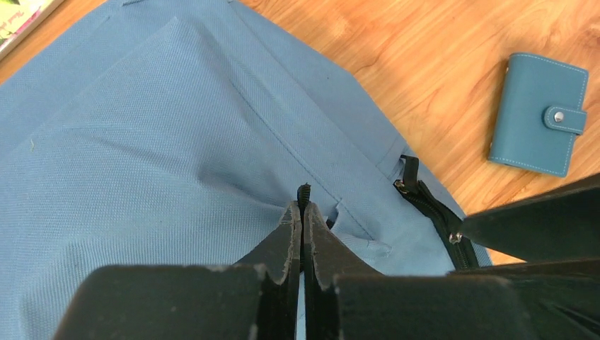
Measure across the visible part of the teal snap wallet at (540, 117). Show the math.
True size ~ 10.4 cm
Opposite edges: (530, 170), (553, 60)
Size in the image = sqrt((553 - 530)**2 + (170 - 60)**2) = 112 px
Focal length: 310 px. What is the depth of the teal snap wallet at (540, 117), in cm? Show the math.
Depth = focal length * true size / size in the image = 310 * 10.4 / 112 = 28.8 cm
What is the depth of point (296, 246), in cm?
9.4
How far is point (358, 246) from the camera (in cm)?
19.0
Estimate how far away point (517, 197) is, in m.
0.297
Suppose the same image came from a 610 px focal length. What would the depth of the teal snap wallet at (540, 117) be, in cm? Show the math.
Depth = focal length * true size / size in the image = 610 * 10.4 / 112 = 56.6 cm
